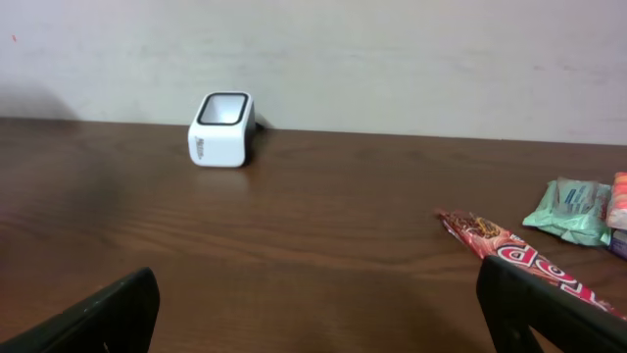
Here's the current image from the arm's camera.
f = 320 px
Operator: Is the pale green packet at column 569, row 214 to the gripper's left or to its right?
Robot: It's right for the pale green packet at column 569, row 214.
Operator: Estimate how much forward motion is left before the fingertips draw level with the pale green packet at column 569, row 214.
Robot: I'd say 22.5 cm.
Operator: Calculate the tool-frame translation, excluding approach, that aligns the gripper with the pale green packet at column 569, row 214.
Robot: It's 28.1 cm right and 11.0 cm down in the gripper's frame.
